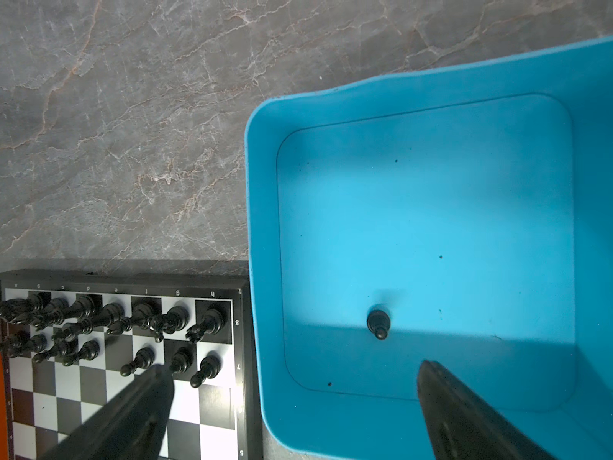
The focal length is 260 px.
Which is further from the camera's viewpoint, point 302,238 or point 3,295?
point 3,295

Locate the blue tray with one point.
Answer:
(611, 159)

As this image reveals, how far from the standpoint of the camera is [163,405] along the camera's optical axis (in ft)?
0.283

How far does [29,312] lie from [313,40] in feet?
1.033

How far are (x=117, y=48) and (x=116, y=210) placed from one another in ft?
0.458

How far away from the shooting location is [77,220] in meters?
0.244

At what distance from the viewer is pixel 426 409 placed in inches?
3.59

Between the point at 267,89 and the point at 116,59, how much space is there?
15.4cm

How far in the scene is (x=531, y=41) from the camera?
0.165m

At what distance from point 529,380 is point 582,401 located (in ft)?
0.078

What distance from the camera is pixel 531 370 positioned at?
16.8cm

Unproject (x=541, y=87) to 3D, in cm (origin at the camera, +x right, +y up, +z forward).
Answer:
(13.3, 7.5, 15.2)

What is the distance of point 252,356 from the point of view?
0.649 feet

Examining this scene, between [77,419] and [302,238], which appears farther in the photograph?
[77,419]

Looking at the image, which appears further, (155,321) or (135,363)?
(135,363)

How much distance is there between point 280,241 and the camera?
198mm

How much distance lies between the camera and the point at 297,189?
19.5cm

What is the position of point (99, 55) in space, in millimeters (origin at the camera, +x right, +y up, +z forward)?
(-196, 154, 233)
